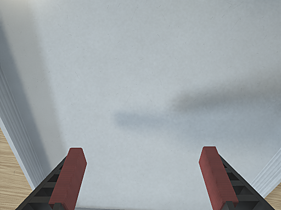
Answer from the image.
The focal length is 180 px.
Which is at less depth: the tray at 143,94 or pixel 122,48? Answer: pixel 122,48
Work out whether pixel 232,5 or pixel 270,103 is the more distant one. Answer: pixel 270,103
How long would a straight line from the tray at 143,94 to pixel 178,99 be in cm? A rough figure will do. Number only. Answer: 3
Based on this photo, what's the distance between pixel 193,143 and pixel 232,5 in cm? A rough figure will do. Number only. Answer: 11
